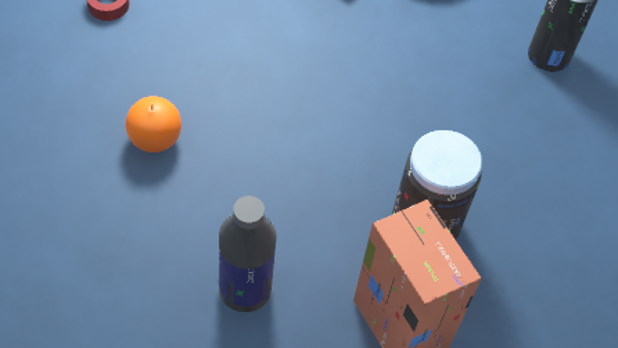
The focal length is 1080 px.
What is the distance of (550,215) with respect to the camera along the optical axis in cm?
125.7

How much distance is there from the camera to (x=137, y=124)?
1221mm

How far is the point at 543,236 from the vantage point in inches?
48.87

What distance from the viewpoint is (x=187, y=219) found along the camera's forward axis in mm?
1218

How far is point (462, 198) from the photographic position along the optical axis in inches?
44.31

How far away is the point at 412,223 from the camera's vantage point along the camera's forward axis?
1.041m

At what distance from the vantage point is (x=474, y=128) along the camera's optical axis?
131.6cm

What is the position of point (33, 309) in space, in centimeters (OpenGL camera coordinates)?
(-29.8, -14.7, -114.3)

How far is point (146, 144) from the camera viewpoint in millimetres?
1228

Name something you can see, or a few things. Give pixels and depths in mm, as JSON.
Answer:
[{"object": "bottle", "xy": [247, 255], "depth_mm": 1059}]

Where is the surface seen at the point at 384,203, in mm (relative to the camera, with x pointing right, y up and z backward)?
(86, -34, -1250)
